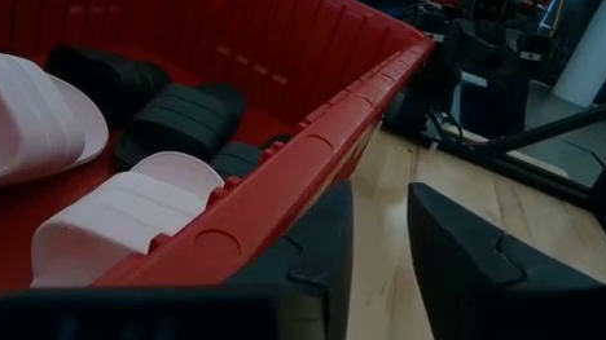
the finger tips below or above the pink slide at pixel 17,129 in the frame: below
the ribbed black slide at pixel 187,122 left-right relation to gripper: left
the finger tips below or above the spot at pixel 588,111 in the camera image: below
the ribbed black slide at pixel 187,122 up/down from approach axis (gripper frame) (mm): down 68
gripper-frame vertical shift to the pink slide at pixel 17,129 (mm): down 38
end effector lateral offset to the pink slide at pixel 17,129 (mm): left 230
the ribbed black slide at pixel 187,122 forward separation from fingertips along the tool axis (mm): 271
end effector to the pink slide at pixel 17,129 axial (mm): 165
